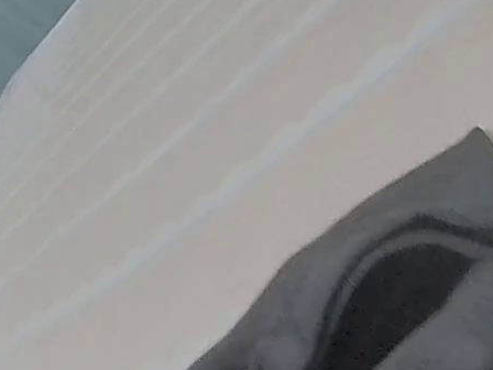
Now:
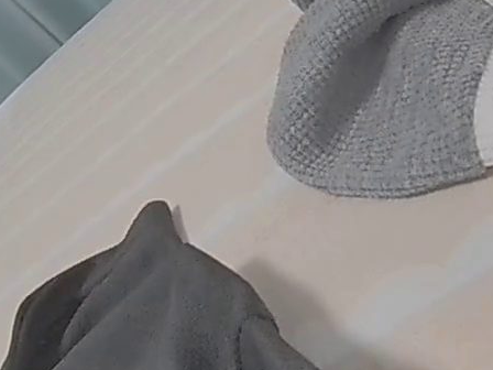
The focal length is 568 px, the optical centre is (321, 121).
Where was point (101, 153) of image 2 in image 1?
[230, 17]
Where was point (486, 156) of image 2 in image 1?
out of view
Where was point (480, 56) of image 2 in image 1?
out of view
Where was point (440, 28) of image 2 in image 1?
out of view
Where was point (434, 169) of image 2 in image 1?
out of view
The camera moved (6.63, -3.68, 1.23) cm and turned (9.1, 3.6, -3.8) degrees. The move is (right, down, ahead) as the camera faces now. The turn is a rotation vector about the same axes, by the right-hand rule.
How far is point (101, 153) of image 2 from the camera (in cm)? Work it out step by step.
Match in image 1: (230, 17)
Lens distortion: too large to triangulate
Estimated depth ≈ 37.6 cm
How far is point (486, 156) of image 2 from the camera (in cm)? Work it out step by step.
Match in image 1: out of view, so can't triangulate
Estimated depth ≈ 13.7 cm
